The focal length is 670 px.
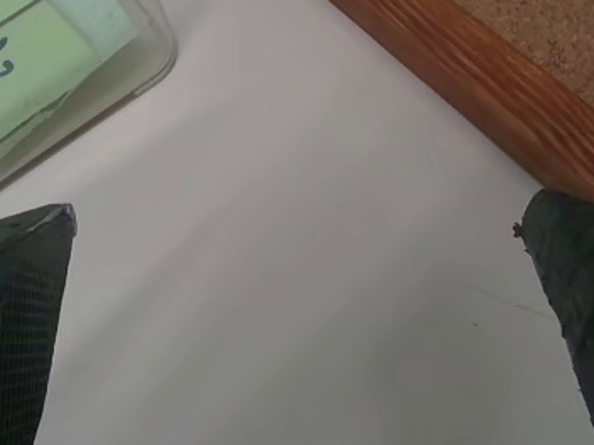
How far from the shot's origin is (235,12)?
0.211 metres

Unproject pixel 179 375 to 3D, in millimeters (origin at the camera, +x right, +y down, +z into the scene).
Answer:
(-30, 39, 170)

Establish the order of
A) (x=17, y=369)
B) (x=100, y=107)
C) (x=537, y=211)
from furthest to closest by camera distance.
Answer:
1. (x=100, y=107)
2. (x=537, y=211)
3. (x=17, y=369)

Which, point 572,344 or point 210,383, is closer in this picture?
point 572,344

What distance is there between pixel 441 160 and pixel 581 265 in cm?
9.6

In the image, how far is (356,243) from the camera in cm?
17.8

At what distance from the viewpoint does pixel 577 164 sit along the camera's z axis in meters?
0.165

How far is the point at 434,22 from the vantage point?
0.186m

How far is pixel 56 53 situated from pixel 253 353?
3.84 inches

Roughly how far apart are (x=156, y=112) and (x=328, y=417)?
10.4 centimetres

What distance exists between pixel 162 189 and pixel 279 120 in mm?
40

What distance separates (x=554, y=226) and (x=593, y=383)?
2.2 centimetres

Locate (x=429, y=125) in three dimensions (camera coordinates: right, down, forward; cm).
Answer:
(3.7, -2.7, 18.7)

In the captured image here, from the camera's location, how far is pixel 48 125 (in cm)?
18.8

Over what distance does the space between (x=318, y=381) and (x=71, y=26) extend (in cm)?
11.4

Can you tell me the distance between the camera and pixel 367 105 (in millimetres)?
192

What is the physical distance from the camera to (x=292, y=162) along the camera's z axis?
0.624 ft

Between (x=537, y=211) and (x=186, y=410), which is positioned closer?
(x=537, y=211)

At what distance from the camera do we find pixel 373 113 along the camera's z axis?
0.191 metres

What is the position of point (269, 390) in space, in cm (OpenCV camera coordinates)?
(-0.7, 4.1, 16.5)

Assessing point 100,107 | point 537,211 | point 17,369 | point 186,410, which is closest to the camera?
point 17,369

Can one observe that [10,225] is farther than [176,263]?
No

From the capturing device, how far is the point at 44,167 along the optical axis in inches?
7.81
